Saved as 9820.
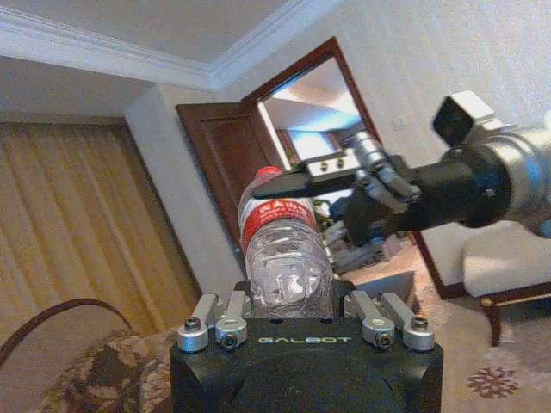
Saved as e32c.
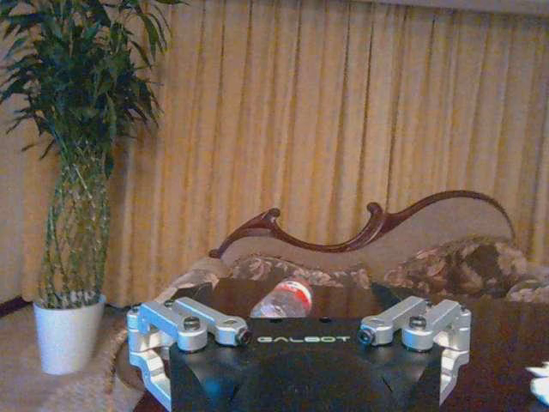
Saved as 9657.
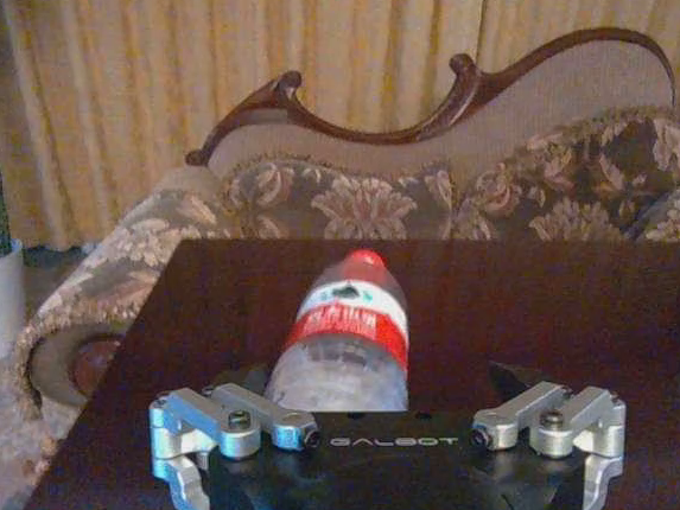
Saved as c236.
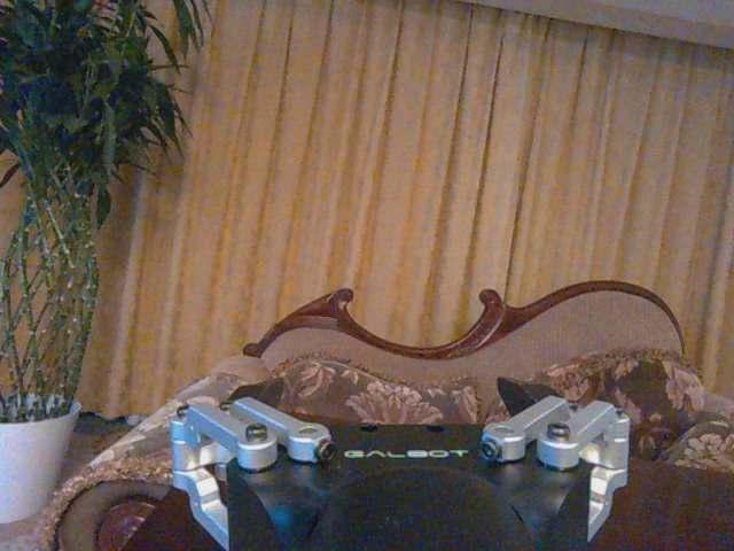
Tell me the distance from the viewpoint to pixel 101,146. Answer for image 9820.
2.53 m, roughly.
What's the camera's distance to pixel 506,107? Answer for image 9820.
It's about 1.90 m away.
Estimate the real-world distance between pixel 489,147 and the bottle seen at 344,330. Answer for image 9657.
The distance is about 1.49 m.
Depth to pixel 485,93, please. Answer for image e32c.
Around 2.38 m.
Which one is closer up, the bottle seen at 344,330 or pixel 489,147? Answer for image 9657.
The bottle seen at 344,330 is in front.
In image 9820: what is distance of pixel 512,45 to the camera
Maybe 1.85 m.
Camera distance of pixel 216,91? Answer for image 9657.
Approximately 2.00 m.
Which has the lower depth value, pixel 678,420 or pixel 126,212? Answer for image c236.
Pixel 678,420, by the look of it.
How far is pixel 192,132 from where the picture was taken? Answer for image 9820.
It's roughly 2.23 m from the lens.
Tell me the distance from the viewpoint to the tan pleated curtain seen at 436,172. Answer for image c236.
Looks like 2.22 m.
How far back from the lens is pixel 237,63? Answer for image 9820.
The depth is 2.66 m.
